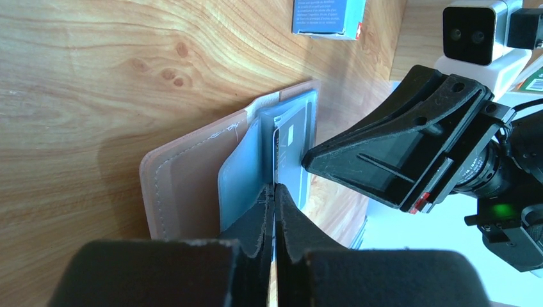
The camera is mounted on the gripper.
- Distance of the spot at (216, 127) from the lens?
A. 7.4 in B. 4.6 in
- B
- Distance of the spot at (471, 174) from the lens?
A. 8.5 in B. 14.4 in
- A
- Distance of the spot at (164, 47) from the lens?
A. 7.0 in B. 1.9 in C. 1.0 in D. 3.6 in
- D
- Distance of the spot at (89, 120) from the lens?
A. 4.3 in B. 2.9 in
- B
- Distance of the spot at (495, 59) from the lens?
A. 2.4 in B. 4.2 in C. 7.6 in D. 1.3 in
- C
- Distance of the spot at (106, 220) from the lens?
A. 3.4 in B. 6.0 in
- A
